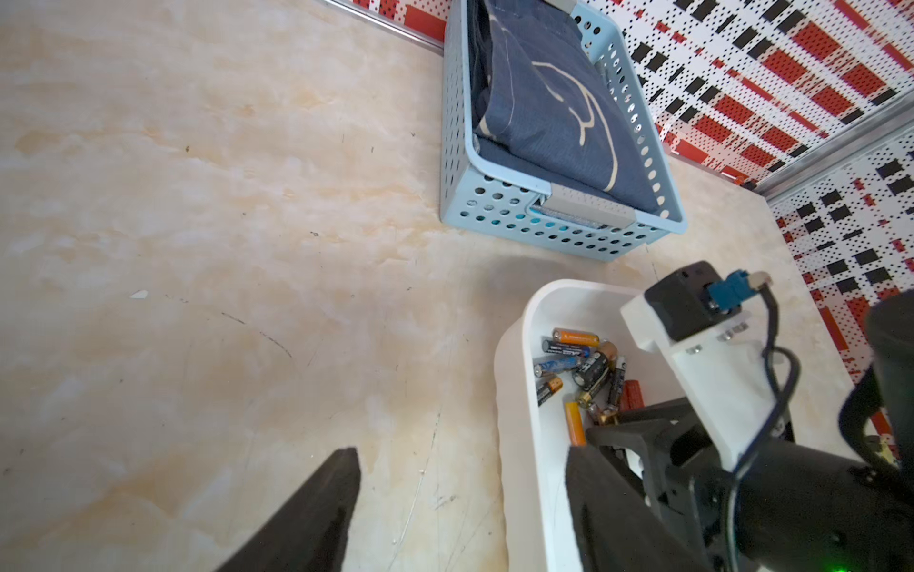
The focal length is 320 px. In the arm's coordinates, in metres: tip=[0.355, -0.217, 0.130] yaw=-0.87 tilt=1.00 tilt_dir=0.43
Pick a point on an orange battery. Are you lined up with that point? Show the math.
Orange battery: at (566, 336)
Where the gripper would land if lowered straight down: (384, 463)
Error right in the image ~ 0.141 m
Error up in the image ~ 0.088 m
Image right, in the arm's axes = (cos(yaw), sin(yaw)) = (cos(-0.87), sin(-0.87)) = (0.645, -0.764)
Image up, in the arm's axes = (-sin(yaw), cos(yaw)) = (0.764, 0.645)
Move = error right * image right + error up * image up = 0.141 * (0.645, -0.764) + 0.088 * (0.764, 0.645) = (0.158, -0.051) m
Goal = tip + move = (0.355, -0.217) + (0.158, -0.051) = (0.513, -0.268) m
Length of the move = sqrt(0.158**2 + (-0.051)**2) = 0.166 m
Lined up (within 0.02 m)? 0.166 >= 0.02, so no
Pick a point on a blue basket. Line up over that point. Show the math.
Blue basket: at (493, 199)
Where the gripper would land if lowered straight down: (384, 463)
Error right in the image ~ 0.055 m
Error up in the image ~ 0.169 m
Image right, in the arm's axes = (cos(yaw), sin(yaw)) = (cos(-0.87), sin(-0.87)) = (0.645, -0.764)
Image up, in the arm's axes = (-sin(yaw), cos(yaw)) = (0.764, 0.645)
Move = error right * image right + error up * image up = 0.055 * (0.645, -0.764) + 0.169 * (0.764, 0.645) = (0.165, 0.067) m
Goal = tip + move = (0.355, -0.217) + (0.165, 0.067) = (0.520, -0.150) m
Length of the move = sqrt(0.165**2 + 0.067**2) = 0.178 m
Lined up already (within 0.02 m)? 0.178 >= 0.02, so no
